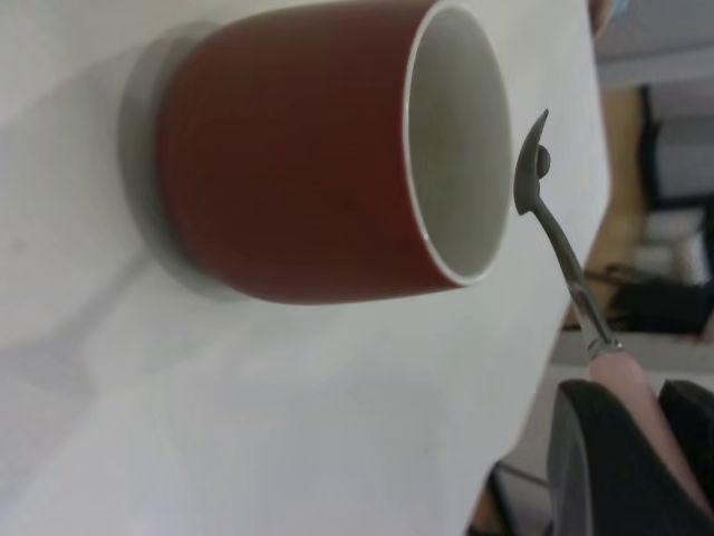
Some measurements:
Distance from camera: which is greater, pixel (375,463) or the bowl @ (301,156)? Pixel (375,463) is deeper.
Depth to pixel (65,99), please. 18.7 cm or so.
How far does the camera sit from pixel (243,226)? Roughly 19.2 cm.
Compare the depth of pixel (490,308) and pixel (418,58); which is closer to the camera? Pixel (418,58).
